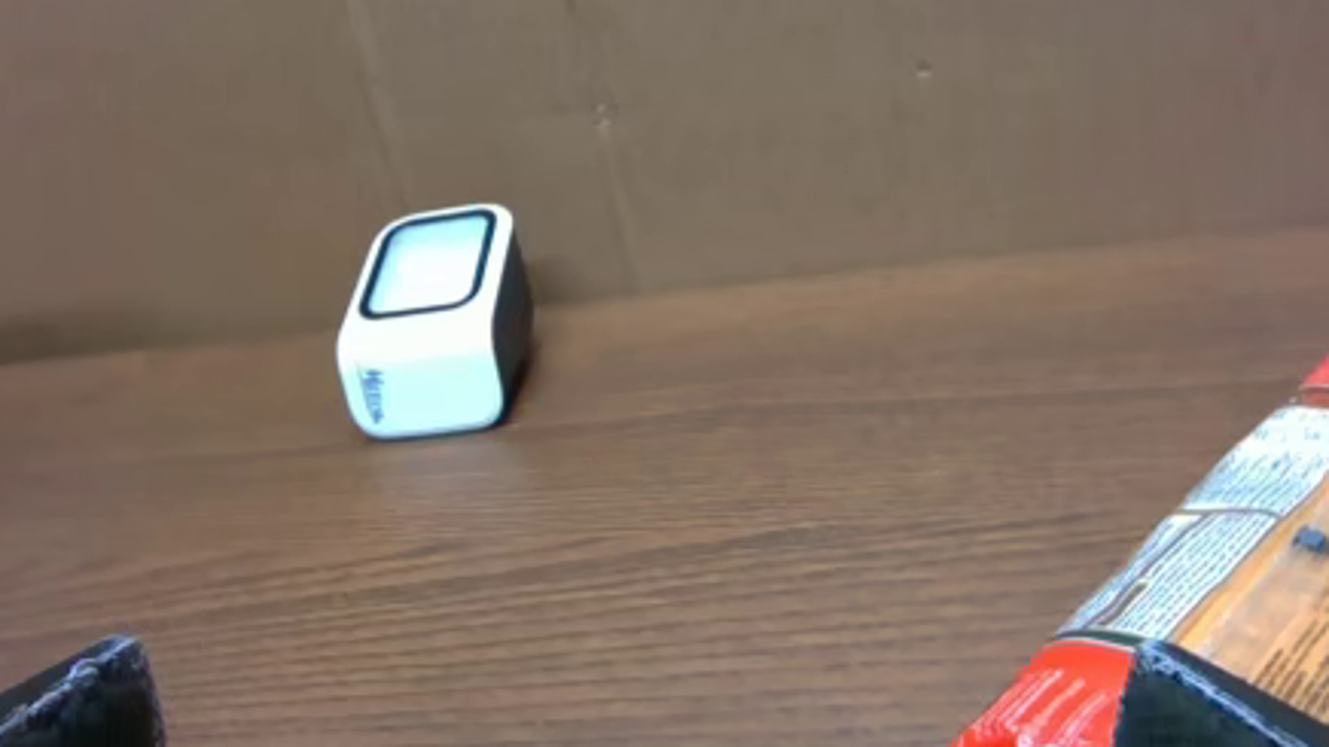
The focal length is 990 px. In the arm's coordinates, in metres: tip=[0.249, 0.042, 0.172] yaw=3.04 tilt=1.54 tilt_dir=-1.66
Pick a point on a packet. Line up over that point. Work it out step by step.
Packet: pixel (1327, 574)
Spot straight below the gripper: below the picture
Error right in the picture ≈ 0.159 m
Error up in the picture ≈ 0.136 m
Picture right, in the arm's axes = (cos(yaw), sin(yaw)) = (cos(3.04), sin(3.04)) = (-0.995, 0.101)
Picture up, in the arm's axes = (-sin(yaw), cos(yaw)) = (-0.101, -0.995)
Move = error right × picture right + error up × picture up = 0.159 × (-0.995, 0.101) + 0.136 × (-0.101, -0.995) = (-0.172, -0.119) m
New position = tip + move = (0.249, 0.042) + (-0.172, -0.119) = (0.077, -0.077) m
Length of the move = √((-0.172)² + (-0.119)²) = 0.209 m
Already lined up (within 0.02 m)? 0.209 ≥ 0.02, so no
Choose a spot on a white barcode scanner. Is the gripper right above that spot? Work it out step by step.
White barcode scanner: pixel (434, 346)
Spot straight below the gripper: below the picture
Error right in the picture ≈ -0.138 m
Error up in the picture ≈ 0.389 m
Picture right, in the arm's axes = (cos(yaw), sin(yaw)) = (cos(3.04), sin(3.04)) = (-0.995, 0.101)
Picture up, in the arm's axes = (-sin(yaw), cos(yaw)) = (-0.101, -0.995)
Move = error right × picture right + error up × picture up = -0.138 × (-0.995, 0.101) + 0.389 × (-0.101, -0.995) = (0.098, -0.401) m
New position = tip + move = (0.249, 0.042) + (0.098, -0.401) = (0.347, -0.359) m
Length of the move = √(0.098² + (-0.401)²) = 0.413 m
Lined up (within 0.02 m)? 0.413 ≥ 0.02, so no
